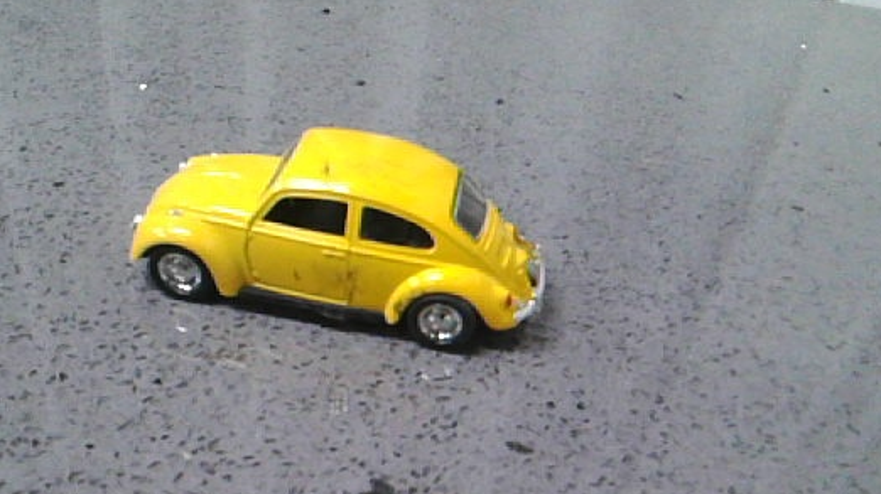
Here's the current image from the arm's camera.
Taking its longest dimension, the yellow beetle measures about 10.4cm.
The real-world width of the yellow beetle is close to 4.7cm.
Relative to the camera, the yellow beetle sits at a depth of 20.1cm.
